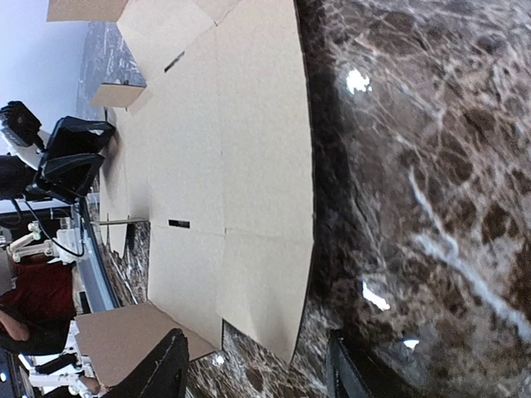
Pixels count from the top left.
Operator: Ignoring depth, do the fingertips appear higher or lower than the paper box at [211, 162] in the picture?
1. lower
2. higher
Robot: 1
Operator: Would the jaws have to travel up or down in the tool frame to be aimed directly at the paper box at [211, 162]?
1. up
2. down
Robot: 1
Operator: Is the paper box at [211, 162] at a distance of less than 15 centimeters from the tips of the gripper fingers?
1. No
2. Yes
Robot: 2
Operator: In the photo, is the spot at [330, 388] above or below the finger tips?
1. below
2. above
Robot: 1
